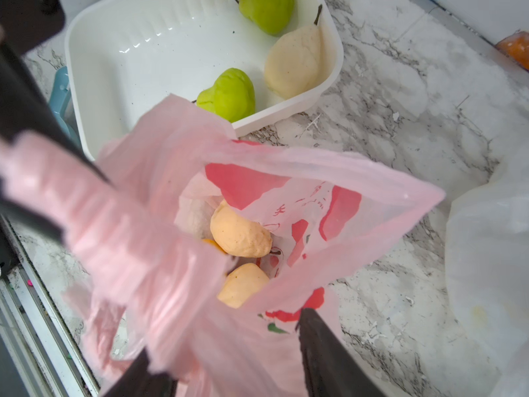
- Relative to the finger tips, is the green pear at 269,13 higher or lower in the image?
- higher
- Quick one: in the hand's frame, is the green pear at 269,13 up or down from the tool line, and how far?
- up: 0.166 meters
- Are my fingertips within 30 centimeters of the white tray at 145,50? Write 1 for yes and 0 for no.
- 0
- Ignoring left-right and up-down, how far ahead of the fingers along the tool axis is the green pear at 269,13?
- 0.332 meters
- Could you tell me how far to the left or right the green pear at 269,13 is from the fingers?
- right: 0.043 meters
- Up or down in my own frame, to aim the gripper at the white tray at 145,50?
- up
